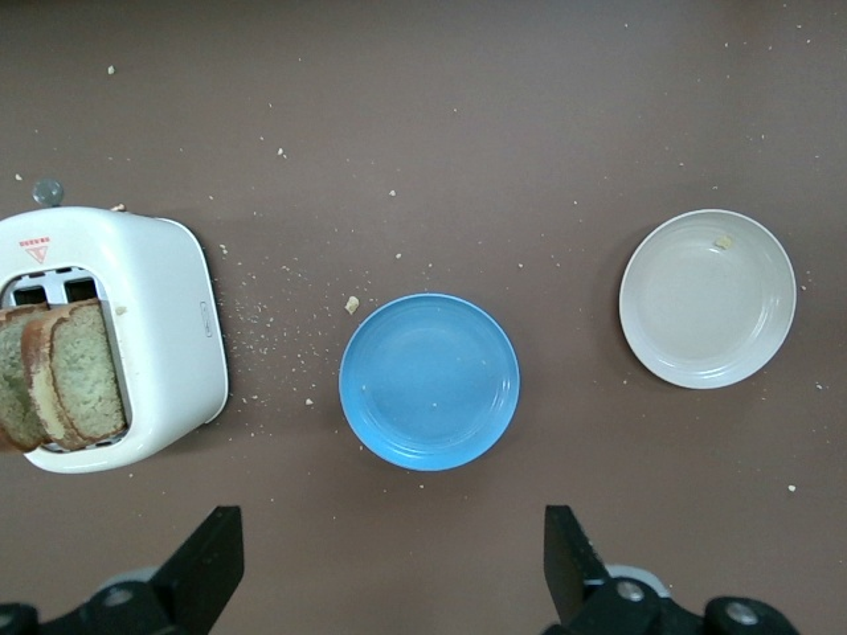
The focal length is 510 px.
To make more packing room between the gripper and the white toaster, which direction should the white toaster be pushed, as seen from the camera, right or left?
left

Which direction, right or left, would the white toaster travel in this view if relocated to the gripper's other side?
right

